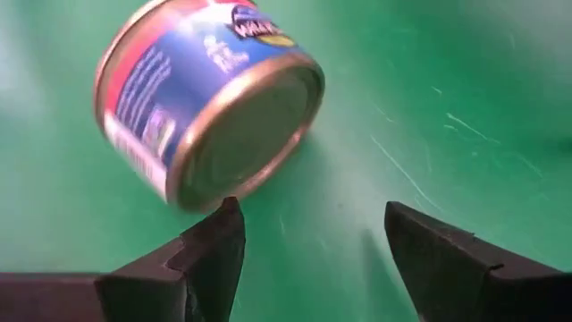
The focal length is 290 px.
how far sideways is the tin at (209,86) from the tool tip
Left by 37 mm
